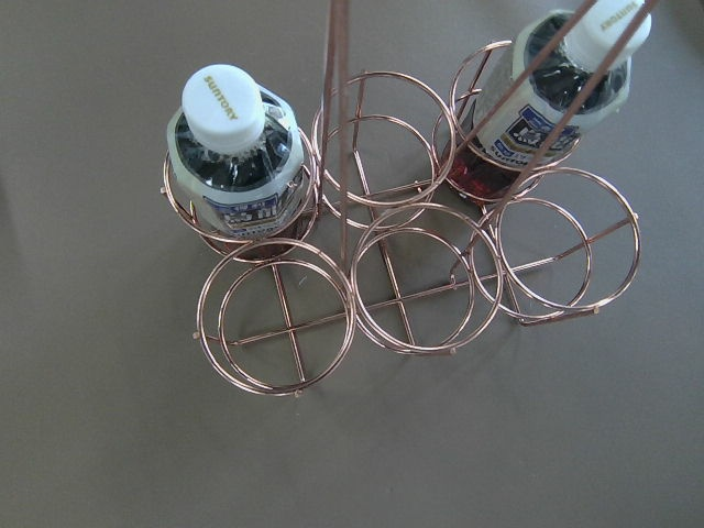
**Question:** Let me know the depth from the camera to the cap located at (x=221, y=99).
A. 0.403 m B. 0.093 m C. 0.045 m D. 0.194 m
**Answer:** D

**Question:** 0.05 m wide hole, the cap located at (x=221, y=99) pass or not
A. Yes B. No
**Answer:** A

